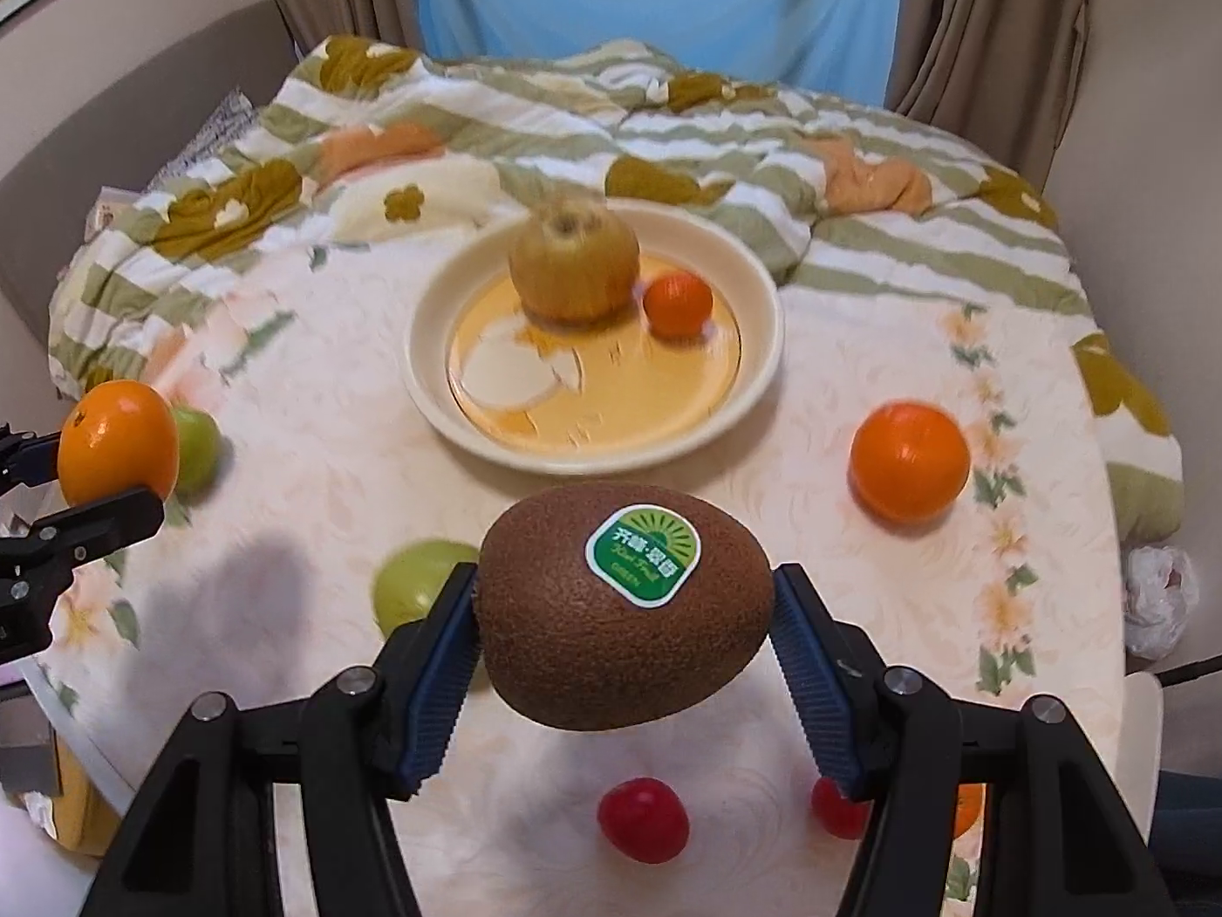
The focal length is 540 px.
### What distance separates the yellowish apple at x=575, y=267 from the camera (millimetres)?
262 millimetres

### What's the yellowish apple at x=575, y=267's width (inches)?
3 inches

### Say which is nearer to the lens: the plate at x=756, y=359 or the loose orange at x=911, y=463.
the loose orange

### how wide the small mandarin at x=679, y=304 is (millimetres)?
38 millimetres

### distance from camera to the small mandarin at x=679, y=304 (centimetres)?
27 centimetres

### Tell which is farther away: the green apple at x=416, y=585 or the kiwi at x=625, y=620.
the green apple

